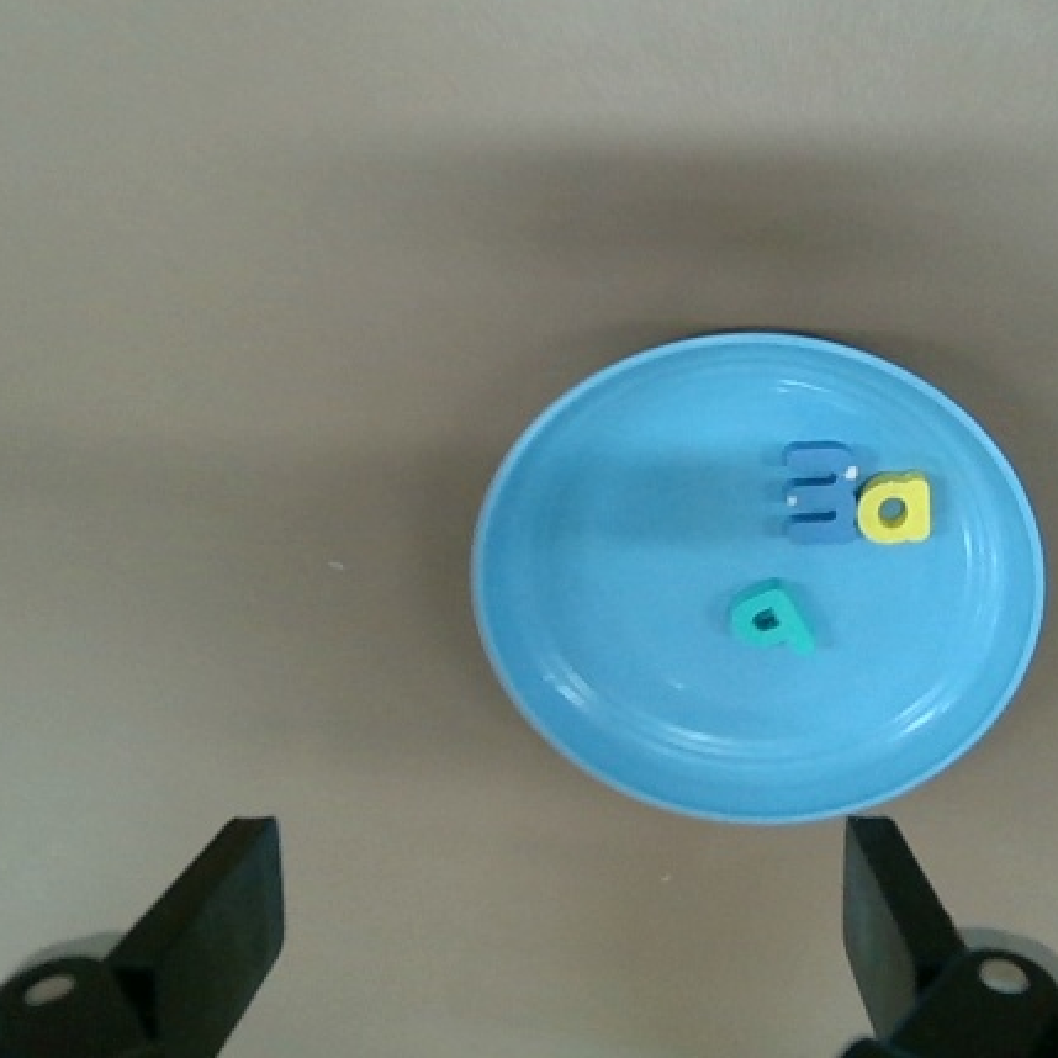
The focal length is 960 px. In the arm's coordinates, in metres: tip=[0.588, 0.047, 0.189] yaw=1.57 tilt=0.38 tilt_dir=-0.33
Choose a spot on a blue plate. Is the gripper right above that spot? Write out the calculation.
Blue plate: pixel (632, 514)
Spot straight below the gripper: (662, 425)
Gap right in the picture ≈ -0.011 m
Gap up in the picture ≈ -0.035 m
Picture right, in the arm's axes = (cos(yaw), sin(yaw)) = (cos(1.57), sin(1.57)) = (0.001, 1.000)
Picture up, in the arm's axes = (-sin(yaw), cos(yaw)) = (-1.000, 0.001)
Move = gap right * picture right + gap up * picture up = -0.011 * (0.001, 1.000) + (-0.035) * (-1.000, 0.001) = (0.035, -0.011) m
Goal = tip + move = (0.588, 0.047) + (0.035, -0.011) = (0.623, 0.036) m
Length of the move = sqrt(0.035^2 + (-0.011)^2) = 0.037 m
Lined up (within 0.02 m)? 0.037 >= 0.02, so no
